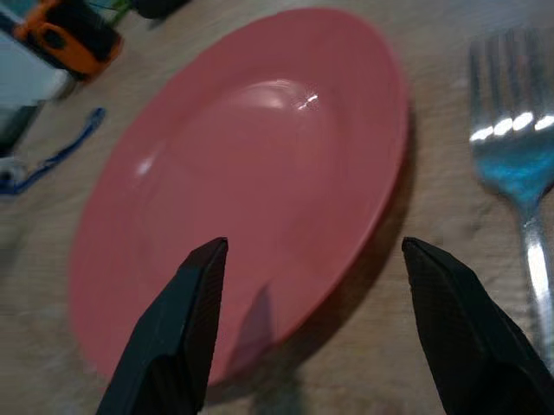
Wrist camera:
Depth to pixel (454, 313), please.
About 76 millimeters from the camera.
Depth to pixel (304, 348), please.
About 121 millimeters from the camera.
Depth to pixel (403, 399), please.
About 96 millimeters from the camera.
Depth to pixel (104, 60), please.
About 504 millimeters from the camera.
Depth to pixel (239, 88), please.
About 227 millimeters from the camera.
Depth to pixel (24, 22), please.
About 441 millimeters from the camera.
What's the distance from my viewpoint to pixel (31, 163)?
It's about 461 millimeters away.
